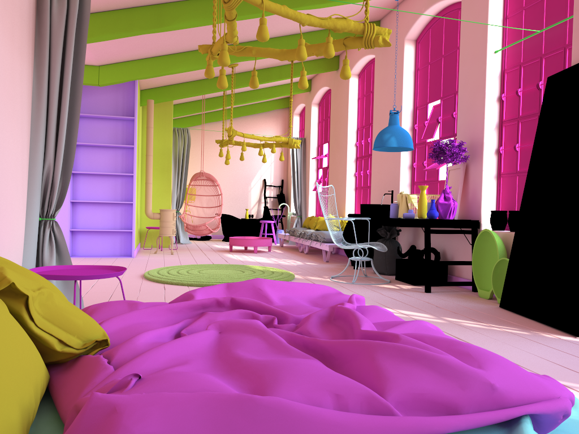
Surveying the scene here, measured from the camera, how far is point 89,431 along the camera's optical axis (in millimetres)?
1140

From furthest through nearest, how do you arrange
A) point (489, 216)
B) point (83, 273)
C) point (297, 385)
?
point (489, 216)
point (83, 273)
point (297, 385)

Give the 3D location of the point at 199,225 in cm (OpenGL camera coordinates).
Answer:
(-178, -5, -994)

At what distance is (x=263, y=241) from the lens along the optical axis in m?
9.91

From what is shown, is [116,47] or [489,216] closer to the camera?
[489,216]

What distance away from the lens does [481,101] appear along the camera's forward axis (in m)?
5.74

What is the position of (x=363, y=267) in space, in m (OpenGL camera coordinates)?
(1.17, -0.70, -7.93)

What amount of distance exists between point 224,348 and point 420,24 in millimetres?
6863

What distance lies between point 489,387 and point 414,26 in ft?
22.6

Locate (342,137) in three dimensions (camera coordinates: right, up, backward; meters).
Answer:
(1.08, 1.74, -10.15)

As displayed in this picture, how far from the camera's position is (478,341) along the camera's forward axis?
348cm

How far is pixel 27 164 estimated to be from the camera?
3.69 metres

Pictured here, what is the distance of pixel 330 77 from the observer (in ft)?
36.1

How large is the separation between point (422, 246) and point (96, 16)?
497 centimetres

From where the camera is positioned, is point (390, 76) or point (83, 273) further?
point (390, 76)

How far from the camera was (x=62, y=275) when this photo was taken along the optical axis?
9.62ft

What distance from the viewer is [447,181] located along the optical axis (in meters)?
5.84

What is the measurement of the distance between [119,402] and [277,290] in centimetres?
156

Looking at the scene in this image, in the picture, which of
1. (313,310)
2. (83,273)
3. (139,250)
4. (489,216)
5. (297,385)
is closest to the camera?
(297,385)

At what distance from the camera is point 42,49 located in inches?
150

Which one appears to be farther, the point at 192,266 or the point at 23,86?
the point at 192,266

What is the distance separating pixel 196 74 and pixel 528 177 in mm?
6482

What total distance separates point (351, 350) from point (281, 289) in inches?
43.0
